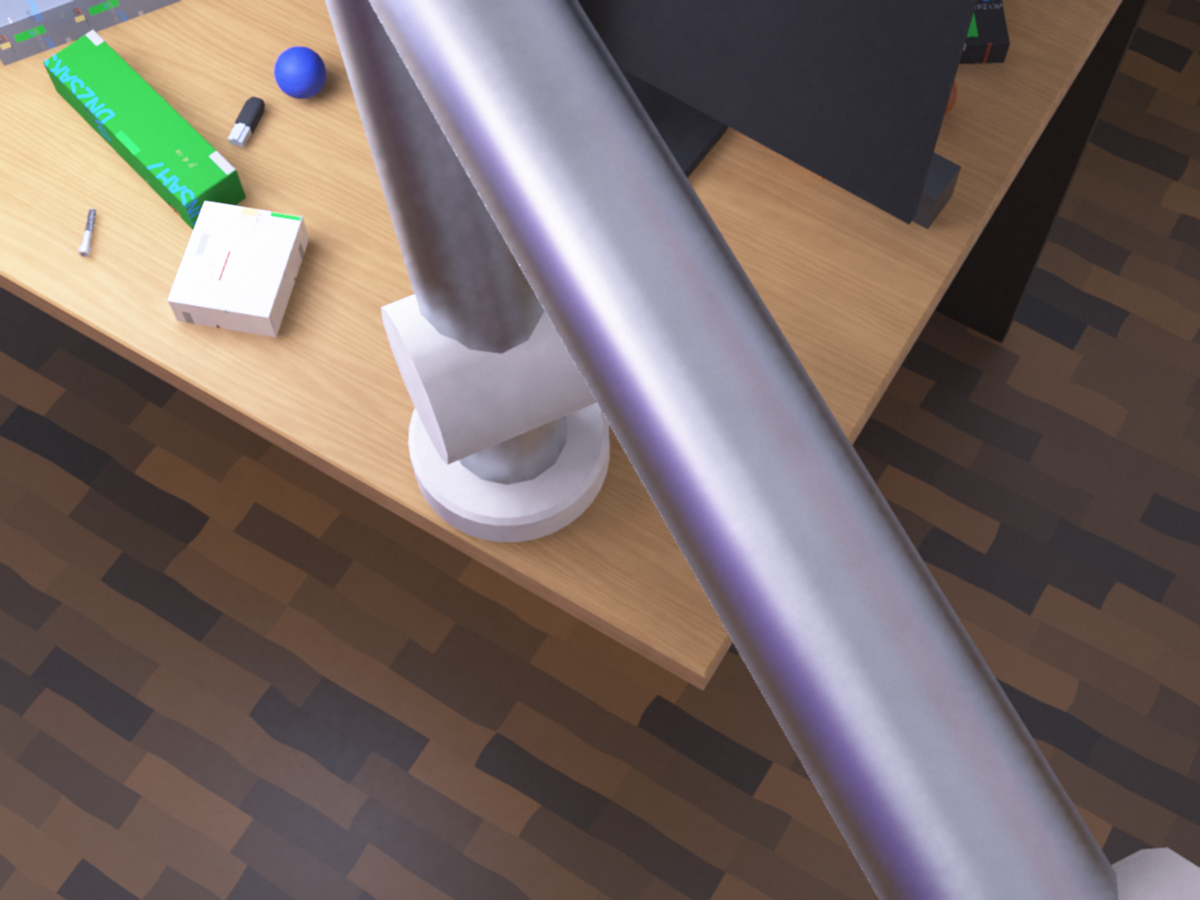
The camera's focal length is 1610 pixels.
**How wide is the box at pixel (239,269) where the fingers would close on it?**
0.3 ft.

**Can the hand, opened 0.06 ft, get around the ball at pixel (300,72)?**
No.

